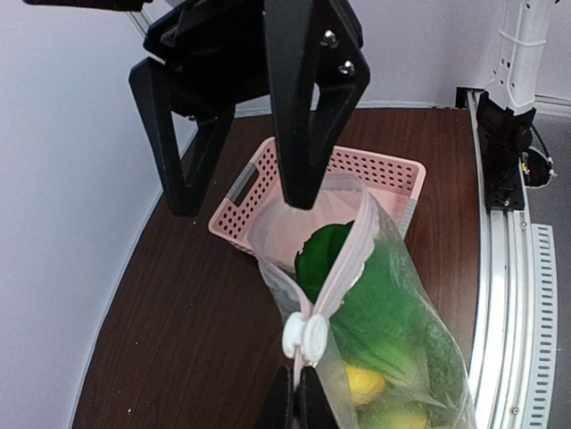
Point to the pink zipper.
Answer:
(344,268)

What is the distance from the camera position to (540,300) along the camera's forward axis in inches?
12.40

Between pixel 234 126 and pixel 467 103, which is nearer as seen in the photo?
pixel 467 103

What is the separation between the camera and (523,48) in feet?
0.777

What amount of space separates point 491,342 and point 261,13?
42.7 centimetres

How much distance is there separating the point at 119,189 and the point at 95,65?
0.301m

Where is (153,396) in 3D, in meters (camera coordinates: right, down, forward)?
(-0.250, 0.310, 0.440)

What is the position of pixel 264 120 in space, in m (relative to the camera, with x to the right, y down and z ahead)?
(-0.072, -0.260, 0.724)

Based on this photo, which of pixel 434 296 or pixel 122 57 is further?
pixel 122 57

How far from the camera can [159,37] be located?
0.405 ft

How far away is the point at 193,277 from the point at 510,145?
0.583 meters

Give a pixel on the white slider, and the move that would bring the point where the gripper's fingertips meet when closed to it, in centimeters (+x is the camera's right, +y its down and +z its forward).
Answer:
(305, 339), offset (0.3, -1.8, -0.7)

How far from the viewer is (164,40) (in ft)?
0.405

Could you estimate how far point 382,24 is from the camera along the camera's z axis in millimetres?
489

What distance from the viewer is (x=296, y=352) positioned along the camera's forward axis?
0.282 feet

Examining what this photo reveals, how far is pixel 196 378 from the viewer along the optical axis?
436 mm

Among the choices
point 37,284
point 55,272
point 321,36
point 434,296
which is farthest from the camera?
point 55,272

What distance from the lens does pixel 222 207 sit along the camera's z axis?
0.491 meters

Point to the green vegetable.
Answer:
(376, 303)

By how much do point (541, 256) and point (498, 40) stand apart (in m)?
0.426
